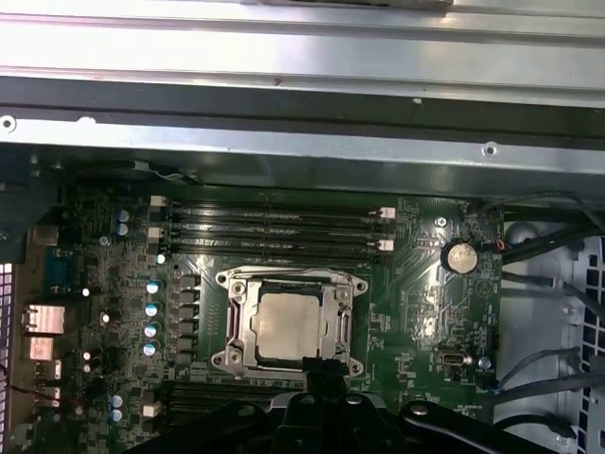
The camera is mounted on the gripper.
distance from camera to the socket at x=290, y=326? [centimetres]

~25.0 centimetres

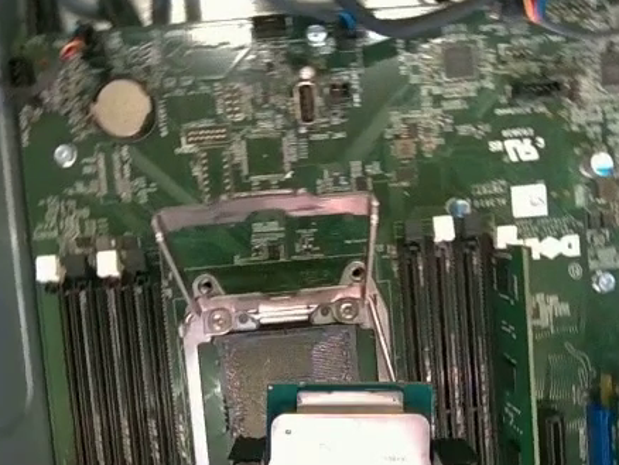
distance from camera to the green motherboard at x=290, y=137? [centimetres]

~20.8 centimetres

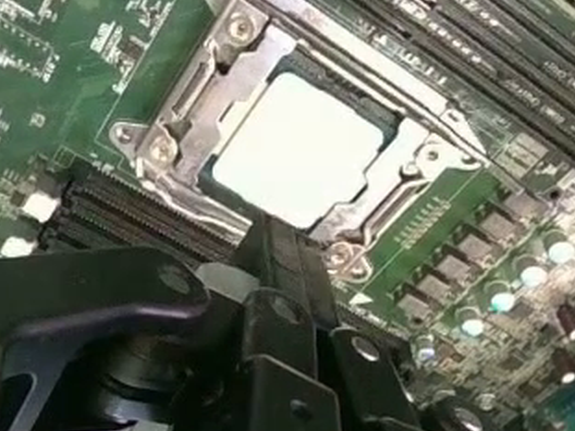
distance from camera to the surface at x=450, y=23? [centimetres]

~21.6 centimetres

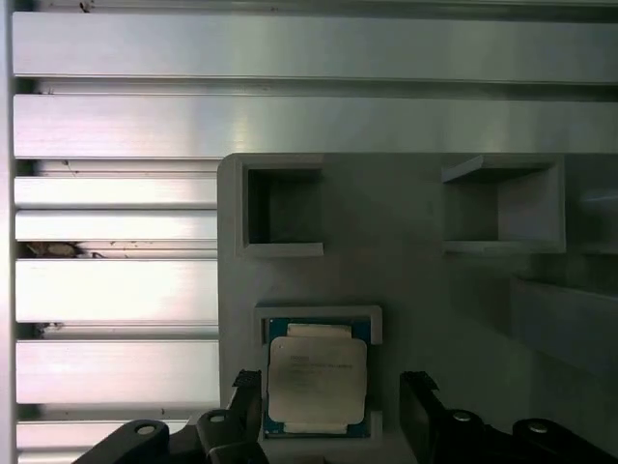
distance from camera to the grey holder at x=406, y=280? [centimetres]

~18.4 centimetres

